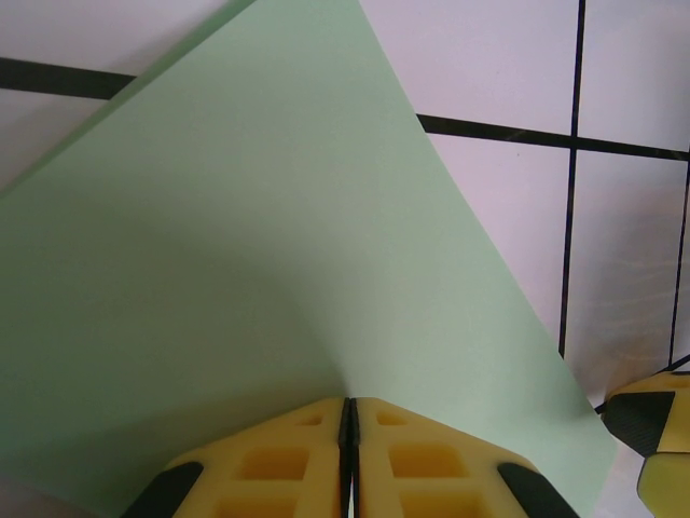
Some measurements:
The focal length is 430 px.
**Question:** Find the paper. Give the pixel, then the depth in millimetres. Don't guess: give 'unknown' if it isn't shown.
**Answer:** column 248, row 270, 77 mm

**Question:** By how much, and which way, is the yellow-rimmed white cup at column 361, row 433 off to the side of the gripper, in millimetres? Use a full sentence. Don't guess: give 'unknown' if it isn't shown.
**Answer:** unknown

